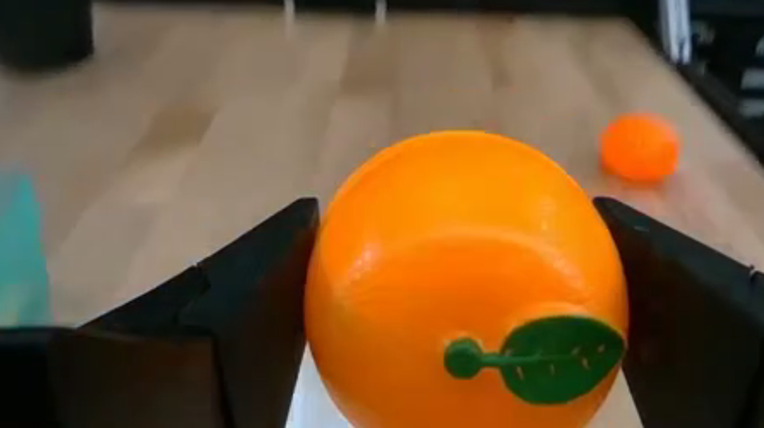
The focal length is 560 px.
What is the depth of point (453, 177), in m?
0.08
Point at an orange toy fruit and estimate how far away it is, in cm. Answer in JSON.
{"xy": [465, 303], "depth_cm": 7.1}
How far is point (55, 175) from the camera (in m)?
0.38
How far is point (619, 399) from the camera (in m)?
0.25
